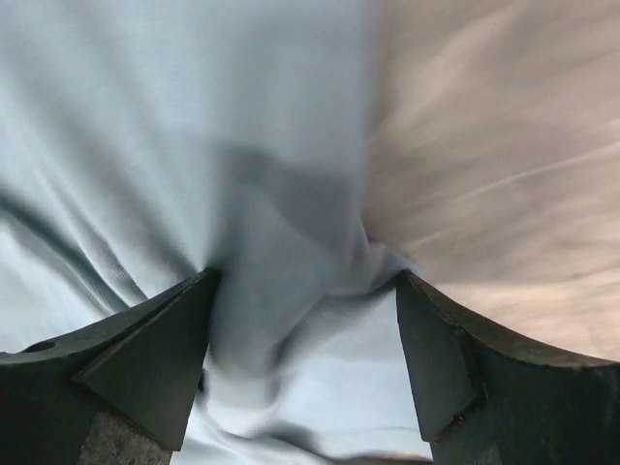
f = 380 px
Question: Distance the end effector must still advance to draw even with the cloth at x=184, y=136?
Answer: 0.013 meters

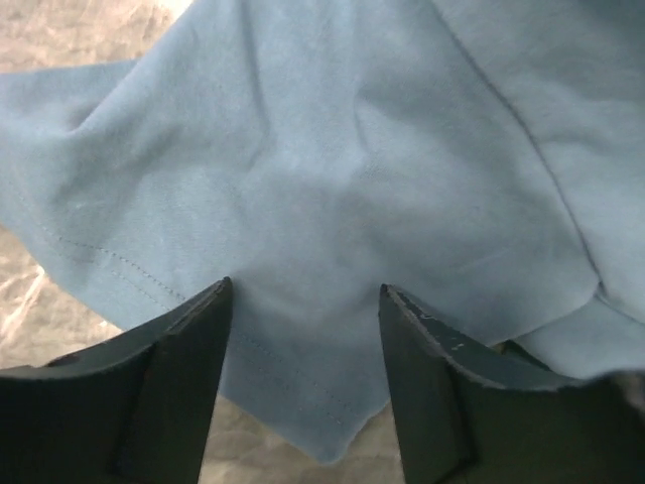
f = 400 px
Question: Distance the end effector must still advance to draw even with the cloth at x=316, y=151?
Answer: 0.028 meters

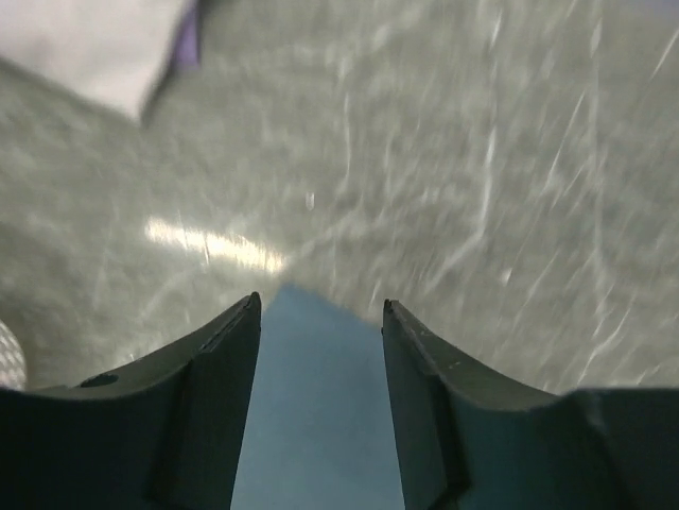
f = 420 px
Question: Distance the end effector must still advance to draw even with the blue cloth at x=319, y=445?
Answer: 0.010 meters

